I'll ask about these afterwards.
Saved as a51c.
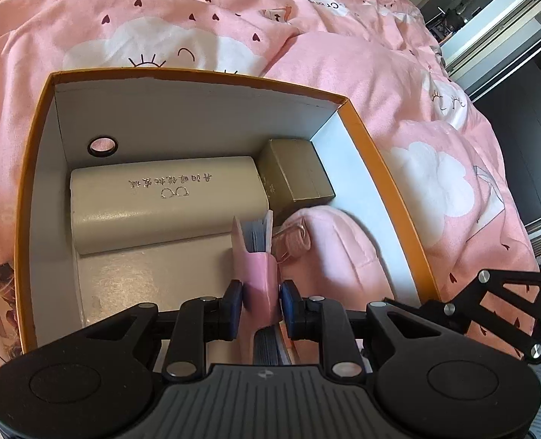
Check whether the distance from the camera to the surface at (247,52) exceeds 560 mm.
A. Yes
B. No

B

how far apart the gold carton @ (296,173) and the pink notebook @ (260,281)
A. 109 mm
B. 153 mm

A

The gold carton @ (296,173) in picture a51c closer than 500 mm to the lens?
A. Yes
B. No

A

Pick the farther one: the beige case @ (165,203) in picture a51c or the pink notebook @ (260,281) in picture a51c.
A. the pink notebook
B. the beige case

B

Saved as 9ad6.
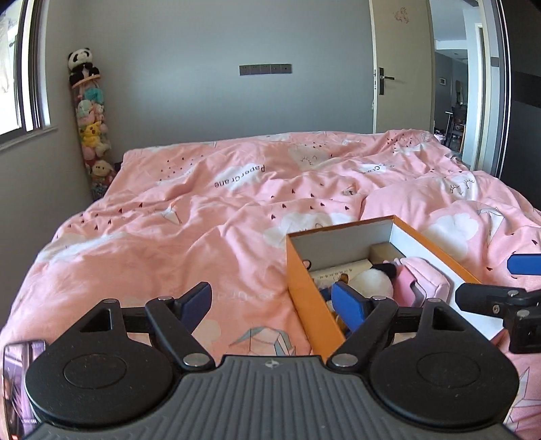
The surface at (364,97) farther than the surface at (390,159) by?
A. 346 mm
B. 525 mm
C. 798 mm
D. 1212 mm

C

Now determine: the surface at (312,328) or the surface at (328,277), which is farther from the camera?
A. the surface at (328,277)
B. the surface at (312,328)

A

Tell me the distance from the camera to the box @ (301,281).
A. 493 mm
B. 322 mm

B

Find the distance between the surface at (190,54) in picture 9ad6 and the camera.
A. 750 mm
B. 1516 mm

B

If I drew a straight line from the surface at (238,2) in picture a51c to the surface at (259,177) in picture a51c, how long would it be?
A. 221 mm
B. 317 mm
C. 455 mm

B

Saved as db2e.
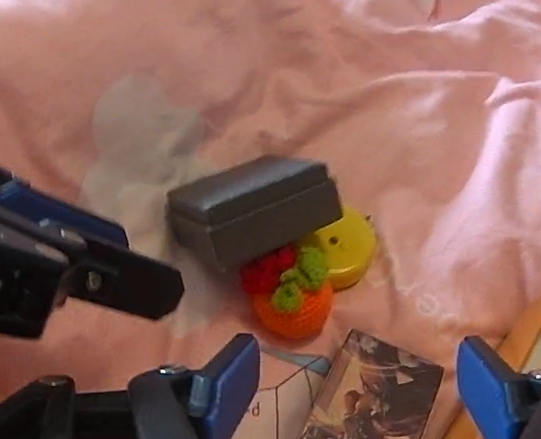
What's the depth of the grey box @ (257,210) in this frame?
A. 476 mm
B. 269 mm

B

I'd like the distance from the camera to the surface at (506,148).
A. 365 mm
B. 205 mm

A

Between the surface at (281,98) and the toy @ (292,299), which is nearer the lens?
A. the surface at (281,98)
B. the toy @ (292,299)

B

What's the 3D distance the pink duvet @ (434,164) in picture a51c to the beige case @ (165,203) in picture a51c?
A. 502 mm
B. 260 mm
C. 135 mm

B

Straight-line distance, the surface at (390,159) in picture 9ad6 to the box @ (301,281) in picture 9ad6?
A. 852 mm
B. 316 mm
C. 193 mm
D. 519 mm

A

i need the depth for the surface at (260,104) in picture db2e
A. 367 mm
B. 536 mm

A

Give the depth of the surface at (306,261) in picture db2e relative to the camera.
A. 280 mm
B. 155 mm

A

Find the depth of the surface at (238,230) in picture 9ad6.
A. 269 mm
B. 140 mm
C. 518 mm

C

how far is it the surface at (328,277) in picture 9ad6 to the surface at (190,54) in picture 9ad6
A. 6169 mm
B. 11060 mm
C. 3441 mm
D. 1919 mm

D

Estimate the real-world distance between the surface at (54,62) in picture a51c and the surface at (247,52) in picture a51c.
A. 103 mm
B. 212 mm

B

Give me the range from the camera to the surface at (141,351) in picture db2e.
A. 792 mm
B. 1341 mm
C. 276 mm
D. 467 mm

C

